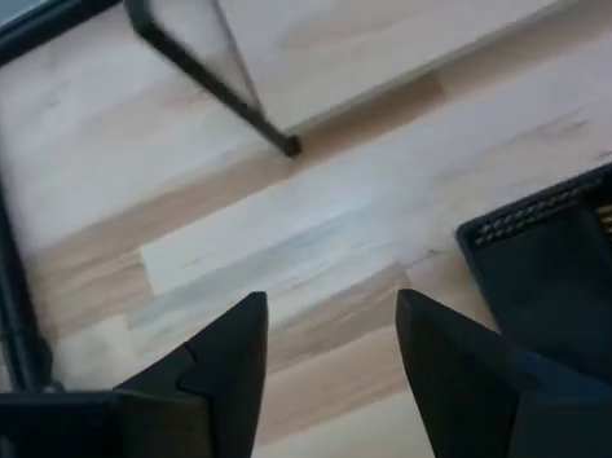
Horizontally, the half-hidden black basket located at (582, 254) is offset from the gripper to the right.
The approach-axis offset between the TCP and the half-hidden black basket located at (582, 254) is 16.4 centimeters.
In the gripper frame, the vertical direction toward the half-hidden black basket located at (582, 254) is down.
